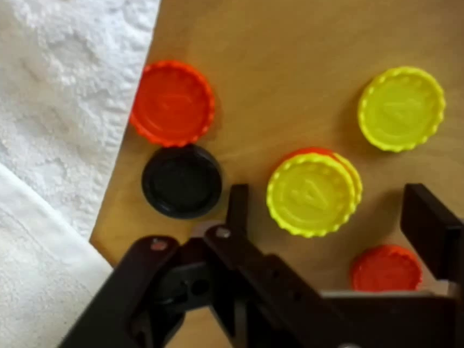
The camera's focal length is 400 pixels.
Question: If the photo were cut vertically halfway between the red disc at pixel x=173, y=112 and the round yellow plastic disc at pixel x=401, y=101, would the round yellow plastic disc at pixel x=401, y=101 be on the right or left piece?
Answer: right

Question: If the black disc at pixel x=182, y=179 should be pushed away from the round yellow plastic disc at pixel x=401, y=101, do the fingers go on its right or left side in the camera image?
Answer: right

Question: Relative to the white cloth at pixel x=31, y=27, is the camera's pointing error a rightward one?
Answer: yes

